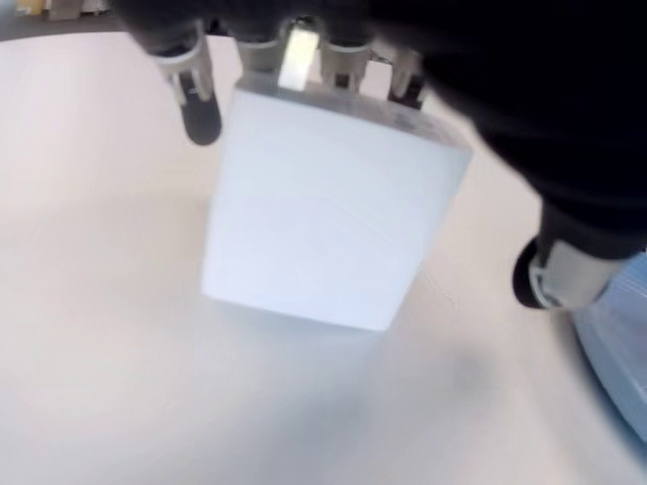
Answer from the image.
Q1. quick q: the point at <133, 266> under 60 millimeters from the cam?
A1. no

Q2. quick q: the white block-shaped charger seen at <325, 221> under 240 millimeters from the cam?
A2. yes

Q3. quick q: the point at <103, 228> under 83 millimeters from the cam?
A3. no

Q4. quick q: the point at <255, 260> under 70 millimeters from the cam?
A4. no

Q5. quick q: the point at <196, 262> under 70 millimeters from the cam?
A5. no

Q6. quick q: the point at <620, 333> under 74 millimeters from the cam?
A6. no

